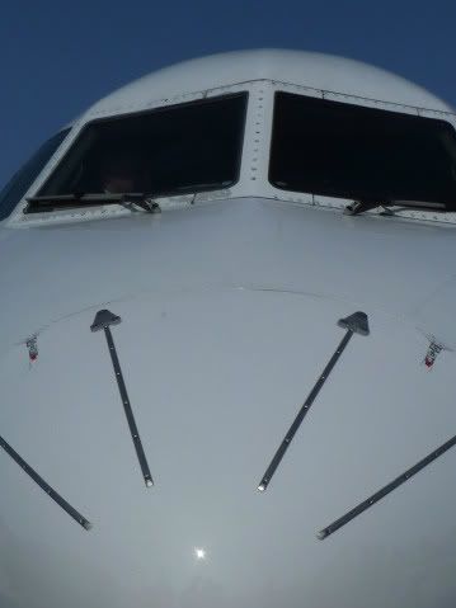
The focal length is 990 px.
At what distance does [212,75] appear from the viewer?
4511 mm

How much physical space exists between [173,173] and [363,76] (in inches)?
46.6

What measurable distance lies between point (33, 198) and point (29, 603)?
2.14 m

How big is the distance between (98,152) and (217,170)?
33.7 inches

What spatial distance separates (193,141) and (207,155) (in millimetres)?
173

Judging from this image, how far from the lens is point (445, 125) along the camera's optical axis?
4.46m

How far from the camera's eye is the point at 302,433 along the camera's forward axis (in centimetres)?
235

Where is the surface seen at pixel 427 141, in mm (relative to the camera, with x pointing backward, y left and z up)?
(-4330, -862, 701)

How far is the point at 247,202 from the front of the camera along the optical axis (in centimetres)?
350

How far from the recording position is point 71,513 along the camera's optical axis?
235 cm

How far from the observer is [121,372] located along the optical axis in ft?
8.41

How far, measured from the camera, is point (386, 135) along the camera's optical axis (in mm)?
4267

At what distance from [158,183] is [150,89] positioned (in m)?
0.84

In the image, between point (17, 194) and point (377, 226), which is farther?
point (17, 194)

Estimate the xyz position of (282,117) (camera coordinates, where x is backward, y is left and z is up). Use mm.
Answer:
(-4096, -223, 759)

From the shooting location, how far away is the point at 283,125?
4.05 metres

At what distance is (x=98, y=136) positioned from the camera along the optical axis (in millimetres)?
4577

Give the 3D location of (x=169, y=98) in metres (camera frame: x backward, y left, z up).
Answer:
(-4.49, 0.26, 0.91)

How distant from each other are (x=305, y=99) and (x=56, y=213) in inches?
46.0
